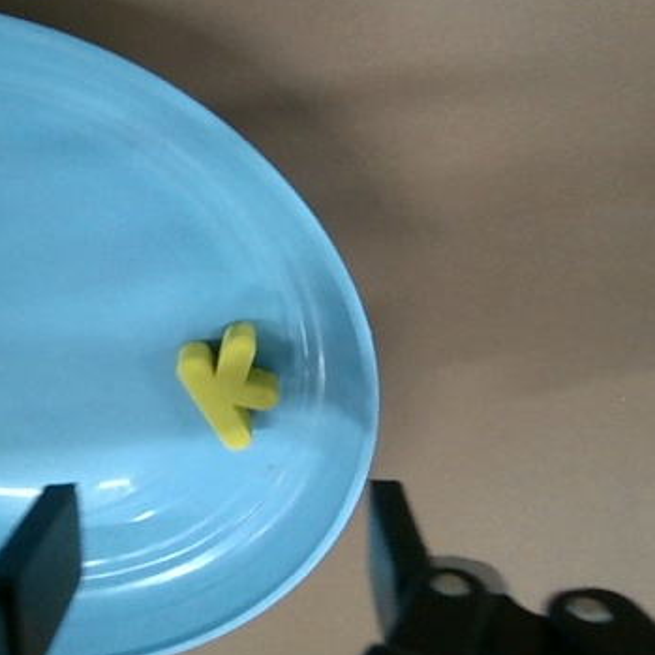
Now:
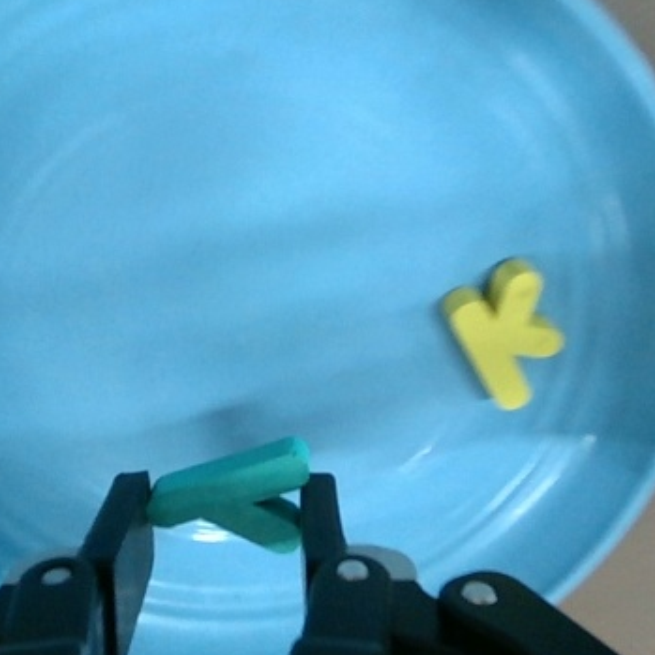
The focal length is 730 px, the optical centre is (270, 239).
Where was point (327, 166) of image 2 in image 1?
[65, 234]
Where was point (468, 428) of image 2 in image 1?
[206, 456]
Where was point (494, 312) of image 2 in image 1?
[216, 371]
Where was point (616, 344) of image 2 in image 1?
[323, 407]
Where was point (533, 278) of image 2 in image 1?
[250, 345]
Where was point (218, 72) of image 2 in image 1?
out of view
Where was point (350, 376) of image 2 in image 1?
[99, 404]
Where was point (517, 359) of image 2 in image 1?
[239, 408]
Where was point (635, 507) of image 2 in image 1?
[325, 544]
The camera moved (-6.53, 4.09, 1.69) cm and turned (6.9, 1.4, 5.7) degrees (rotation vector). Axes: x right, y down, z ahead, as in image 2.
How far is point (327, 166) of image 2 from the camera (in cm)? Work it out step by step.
Same point in image 1: (65, 234)
Lens distortion: small
With the camera's turn undone = (65, 234) rotated by (-6.9, -1.4, -5.7) degrees = (49, 344)
Parallax in x = 49 - 327 = -278 px
Pixels from centre = 49 - 270 = -221 px
Depth = (focal length × move right - pixels from centre × move ahead) / parallax = (730 × (-6.53) - (-221) × 1.69) / (-278) = (-4766.9 - (-373.49)) / (-278) = -4393.41 / (-278) = 15.8 cm
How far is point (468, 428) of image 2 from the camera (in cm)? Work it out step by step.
Same point in image 1: (206, 456)
Lens distortion: small
With the camera's turn undone = (206, 456) rotated by (-6.9, -1.4, -5.7) degrees = (212, 563)
Parallax in x = 212 - 468 = -256 px
Pixels from centre = 212 - 270 = -58 px
Depth = (focal length × move right - pixels from centre × move ahead) / parallax = (730 × (-6.53) - (-58) × 1.69) / (-256) = (-4766.9 - (-98.02)) / (-256) = -4668.88 / (-256) = 18.2 cm
